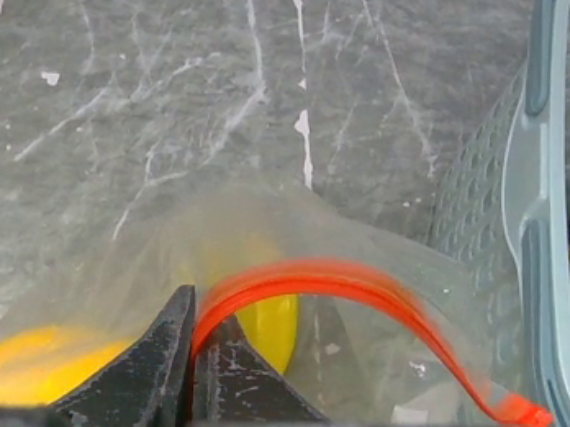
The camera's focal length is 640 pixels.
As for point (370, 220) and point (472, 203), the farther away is point (370, 220).
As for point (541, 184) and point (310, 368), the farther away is point (310, 368).
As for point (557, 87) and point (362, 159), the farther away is point (362, 159).
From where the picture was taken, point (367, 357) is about 39 centimeters away.
